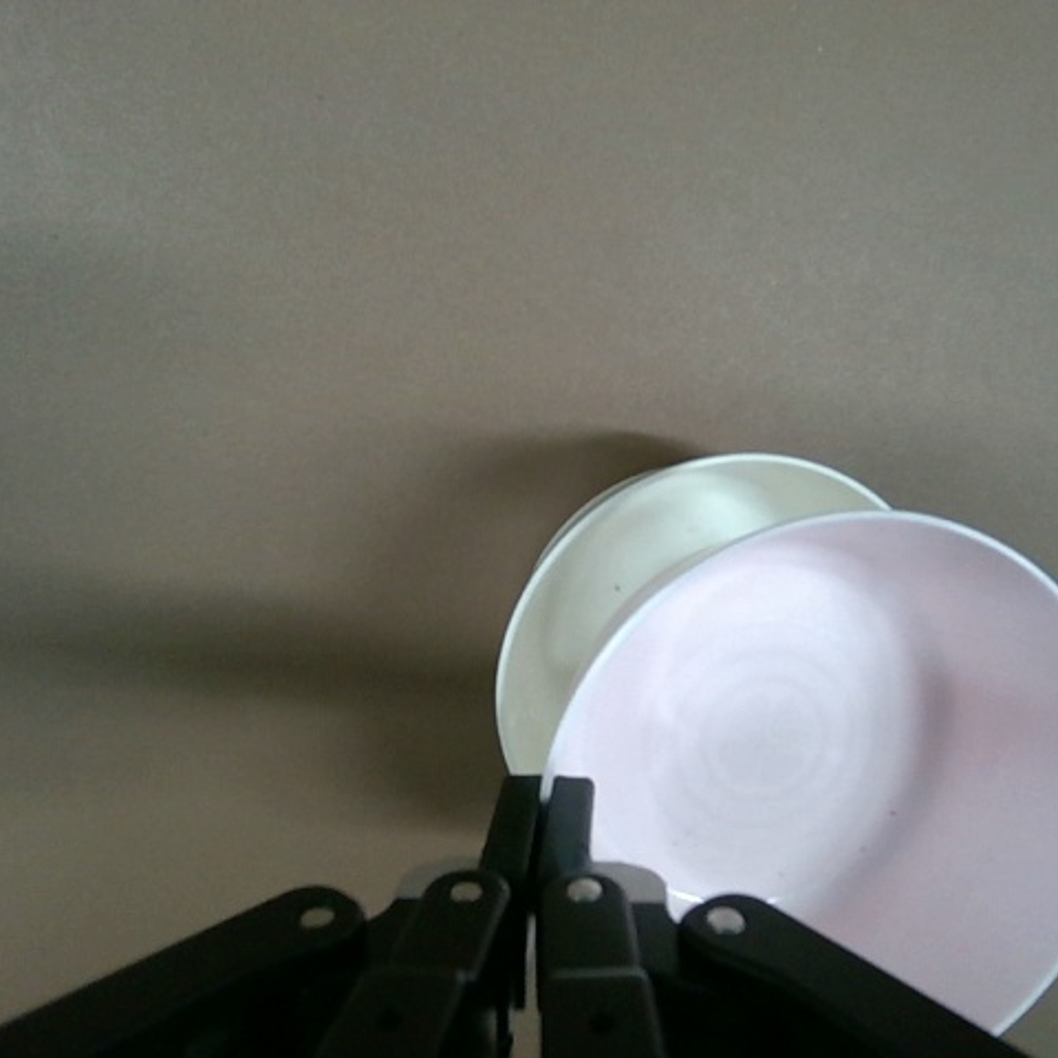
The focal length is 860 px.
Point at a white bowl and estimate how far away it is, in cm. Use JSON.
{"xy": [660, 519], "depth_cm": 23.4}
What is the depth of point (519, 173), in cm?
21.3
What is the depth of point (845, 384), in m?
0.24
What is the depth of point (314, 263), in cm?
20.9
